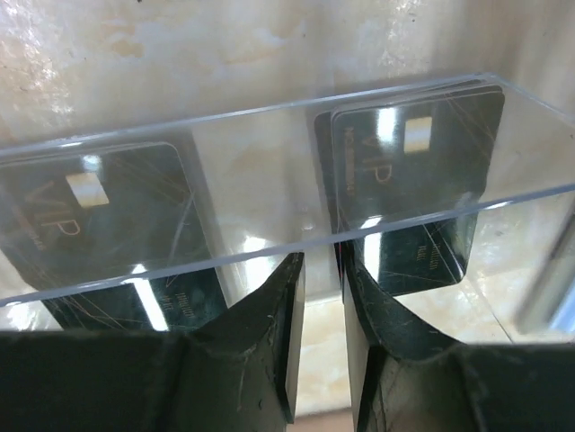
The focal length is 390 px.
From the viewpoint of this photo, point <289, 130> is 12.2 cm away.
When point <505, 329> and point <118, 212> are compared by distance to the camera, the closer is point <118, 212>.
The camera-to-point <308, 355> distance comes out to 19.9 cm.
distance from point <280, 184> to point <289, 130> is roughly 1.9 cm
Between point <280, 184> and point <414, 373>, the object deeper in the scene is point <280, 184>.
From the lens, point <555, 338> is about 20.4 cm away.
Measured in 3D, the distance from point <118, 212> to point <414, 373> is 11.1 cm.
